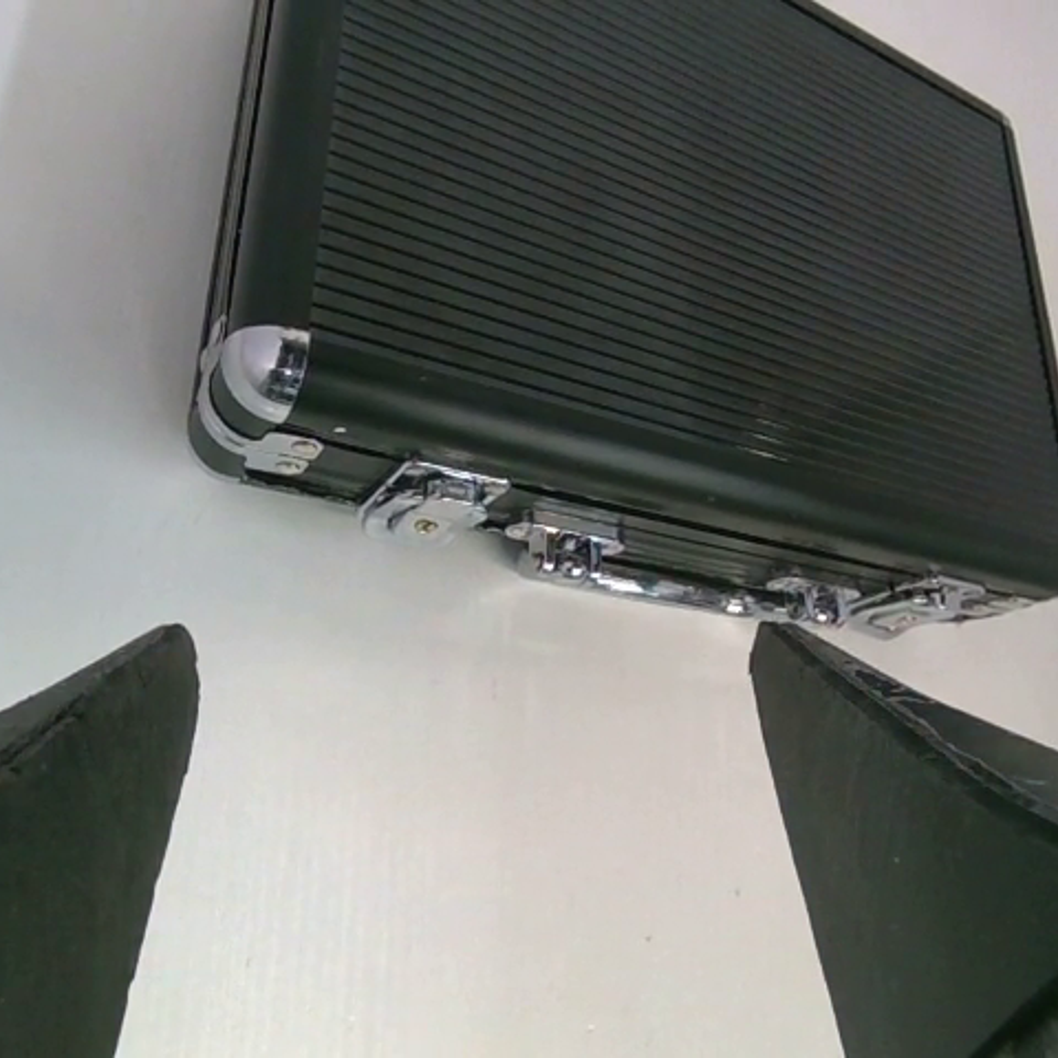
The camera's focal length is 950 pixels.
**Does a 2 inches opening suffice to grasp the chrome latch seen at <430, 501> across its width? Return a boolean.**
true

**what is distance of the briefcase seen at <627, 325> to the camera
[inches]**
9.9 inches

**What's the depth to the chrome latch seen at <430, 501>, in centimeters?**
23.2 centimeters

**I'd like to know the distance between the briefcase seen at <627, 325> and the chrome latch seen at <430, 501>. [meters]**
0.072 meters

